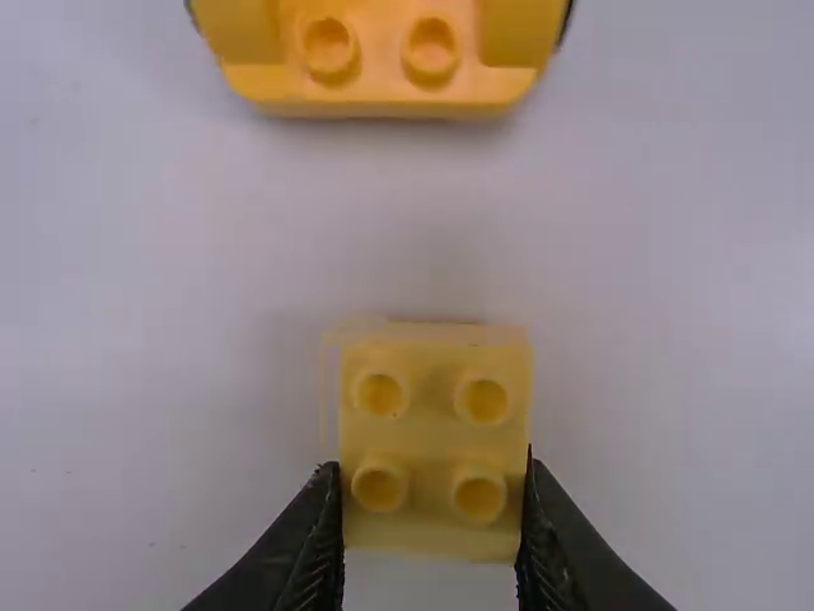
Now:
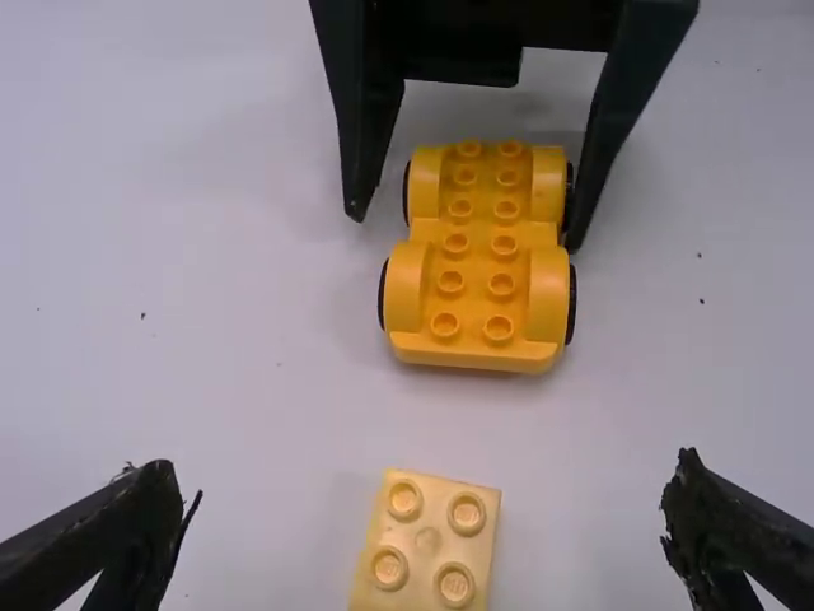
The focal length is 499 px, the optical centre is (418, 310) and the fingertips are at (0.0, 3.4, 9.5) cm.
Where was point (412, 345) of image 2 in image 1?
[273, 91]
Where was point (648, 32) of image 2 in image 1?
out of view
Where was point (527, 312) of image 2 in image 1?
[483, 9]
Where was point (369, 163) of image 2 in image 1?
out of view
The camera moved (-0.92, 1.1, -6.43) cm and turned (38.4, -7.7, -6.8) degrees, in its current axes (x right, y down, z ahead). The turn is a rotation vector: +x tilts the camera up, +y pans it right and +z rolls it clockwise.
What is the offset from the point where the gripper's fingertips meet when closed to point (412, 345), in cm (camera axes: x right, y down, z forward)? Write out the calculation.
Match in image 1: (273, 91)
Lens distortion: small
Without the rotation = (273, 91) rotated by (-38.4, 7.7, 6.8) degrees = (357, 431)
Parallax in y = 431 - 345 = 86 px
Pixels from centre = 431 - 310 = 121 px
Depth = (focal length * move down - pixels from centre * move ahead) / parallax = (499 * 1.1 - 121 * (-6.43)) / 86 = (548.9 - (-778.03)) / 86 = 1326.93 / 86 = 15.4 cm
Right of the camera = (x - centre x) * depth / focal length = (412 - 418) * 15.4 / 499 = -0.2 cm
Down from the camera = (y - centre y) * depth / focal length = (345 - 310) * 15.4 / 499 = 1.1 cm
From the fingertips = (right, down, depth) - fingertips = (-0.2, 1.1, 15.4) - (0.0, 3.4, 9.5) = (-0.2, -2.3, 5.9) cm
Between the fingers? no
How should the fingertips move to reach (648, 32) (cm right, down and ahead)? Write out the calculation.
Match in image 1: out of view, so can't triangulate
Depth by eye: about 14.2 cm
Right of the camera = (x - centre x) * depth / focal length = (648 - 418) * 14.2 / 499 = 6.5 cm
Down from the camera = (y - centre y) * depth / focal length = (32 - 310) * 14.2 / 499 = -7.9 cm
From the fingertips = (right, down, depth) - fingertips = (6.5, -7.9, 14.2) - (0.0, 3.4, 9.5) = (6.5, -11.3, 4.7) cm
Between the fingers? no
